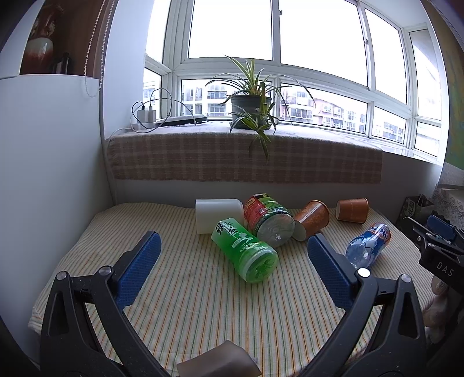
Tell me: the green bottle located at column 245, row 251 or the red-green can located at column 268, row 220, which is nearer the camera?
The green bottle

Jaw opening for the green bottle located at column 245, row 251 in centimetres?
Approximately 5.5 centimetres

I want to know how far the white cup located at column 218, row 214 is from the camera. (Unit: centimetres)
Approximately 33.7 centimetres

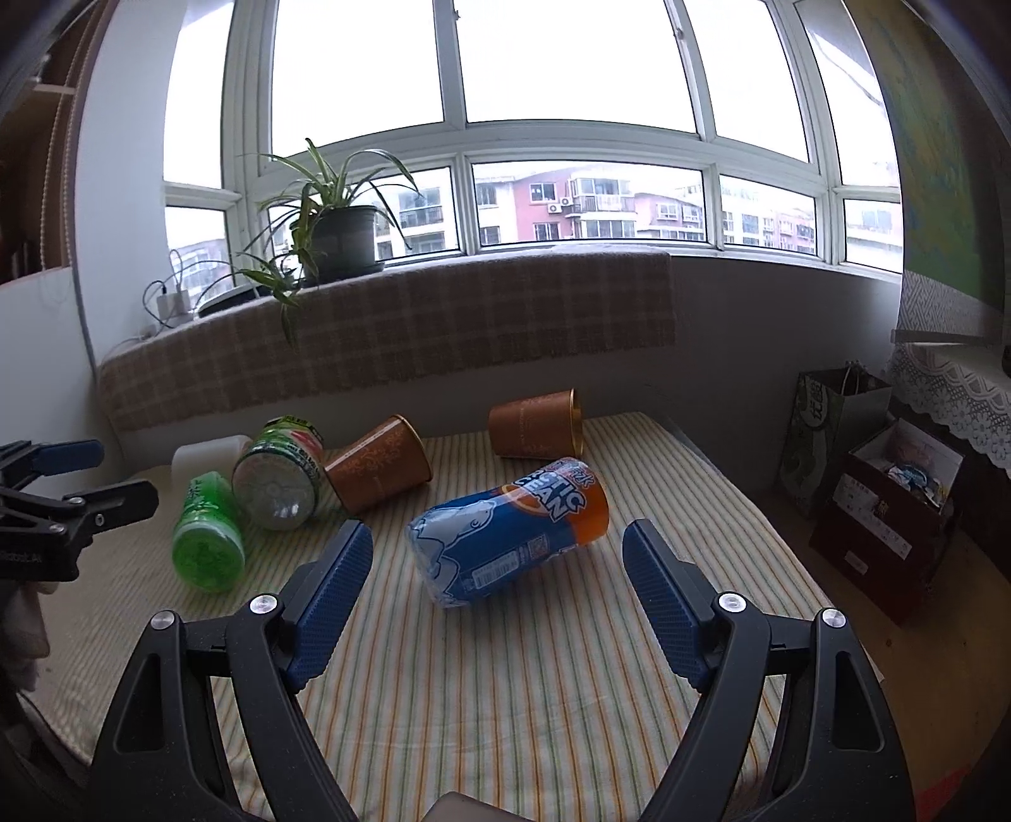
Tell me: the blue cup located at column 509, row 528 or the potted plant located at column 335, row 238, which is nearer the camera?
The blue cup

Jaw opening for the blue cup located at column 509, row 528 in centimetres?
Approximately 5.5 centimetres

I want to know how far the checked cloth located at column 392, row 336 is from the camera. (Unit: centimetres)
Approximately 44.2 centimetres

